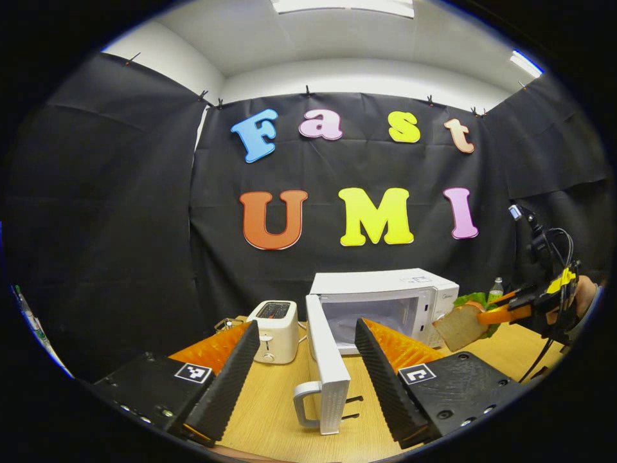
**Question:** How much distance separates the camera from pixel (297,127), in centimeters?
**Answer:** 91.8cm

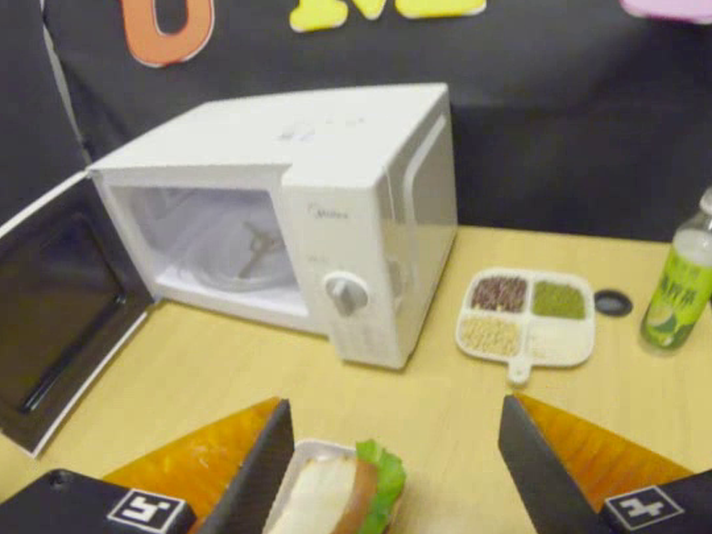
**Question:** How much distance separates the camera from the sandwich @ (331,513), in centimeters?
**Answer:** 20.4cm

